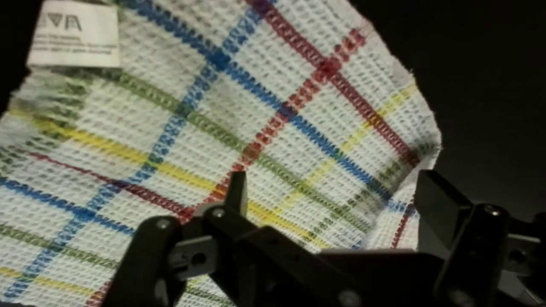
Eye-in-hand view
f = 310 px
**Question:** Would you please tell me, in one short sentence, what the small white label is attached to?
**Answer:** The label is attached to the striped cloth.

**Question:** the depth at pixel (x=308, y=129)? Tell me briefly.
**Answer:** About 17.0 cm.

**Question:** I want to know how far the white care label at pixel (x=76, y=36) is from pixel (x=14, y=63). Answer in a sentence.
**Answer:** I'd say 3.0 cm.

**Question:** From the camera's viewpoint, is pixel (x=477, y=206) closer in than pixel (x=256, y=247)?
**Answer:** no

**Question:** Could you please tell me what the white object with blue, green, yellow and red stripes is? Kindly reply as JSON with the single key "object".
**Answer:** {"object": "cloth"}

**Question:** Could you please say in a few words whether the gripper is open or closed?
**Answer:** The gripper is open.

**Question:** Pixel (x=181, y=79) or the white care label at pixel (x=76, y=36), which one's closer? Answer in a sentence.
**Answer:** That would be the white care label at pixel (x=76, y=36).

